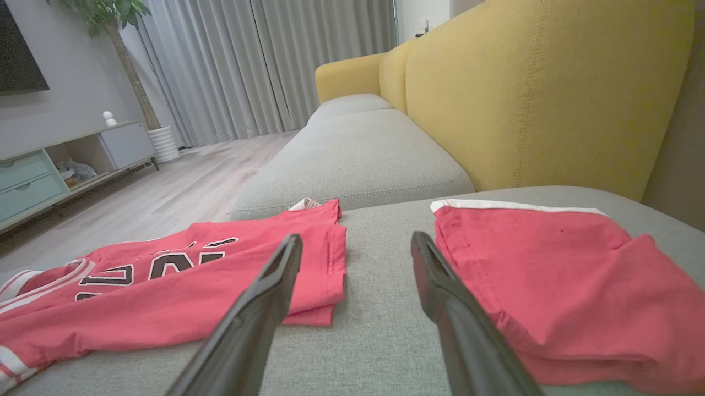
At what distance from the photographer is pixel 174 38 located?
303.1 centimetres

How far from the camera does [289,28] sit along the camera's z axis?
9.922ft

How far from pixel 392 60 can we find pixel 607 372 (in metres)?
1.869

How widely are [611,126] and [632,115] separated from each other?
0.120 feet

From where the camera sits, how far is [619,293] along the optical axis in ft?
0.526

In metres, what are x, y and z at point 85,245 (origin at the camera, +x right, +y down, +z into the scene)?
(-1.405, 0.127, 1.378)

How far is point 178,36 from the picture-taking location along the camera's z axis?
3.026m

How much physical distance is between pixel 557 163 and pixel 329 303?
513 millimetres

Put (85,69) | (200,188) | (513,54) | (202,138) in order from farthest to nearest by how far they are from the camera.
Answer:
(202,138) > (85,69) > (200,188) > (513,54)

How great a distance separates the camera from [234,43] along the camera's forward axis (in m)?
3.080

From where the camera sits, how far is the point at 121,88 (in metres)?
2.620

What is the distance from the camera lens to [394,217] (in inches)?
14.18

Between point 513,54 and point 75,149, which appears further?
point 75,149

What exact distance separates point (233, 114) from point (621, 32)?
377.0 cm

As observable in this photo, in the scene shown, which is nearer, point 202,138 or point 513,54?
point 513,54

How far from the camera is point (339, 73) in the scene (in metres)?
2.488

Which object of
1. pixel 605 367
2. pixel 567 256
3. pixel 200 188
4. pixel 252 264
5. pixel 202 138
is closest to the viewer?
pixel 605 367

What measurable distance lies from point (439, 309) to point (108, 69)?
3.677 m

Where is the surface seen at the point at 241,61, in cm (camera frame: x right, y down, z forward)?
(-131.9, -188.4, 316.8)

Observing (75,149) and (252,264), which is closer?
(252,264)

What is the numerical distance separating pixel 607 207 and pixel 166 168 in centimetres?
320.9

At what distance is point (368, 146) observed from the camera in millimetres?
750

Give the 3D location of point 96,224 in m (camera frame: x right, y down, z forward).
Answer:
(-1.571, 0.023, 1.612)
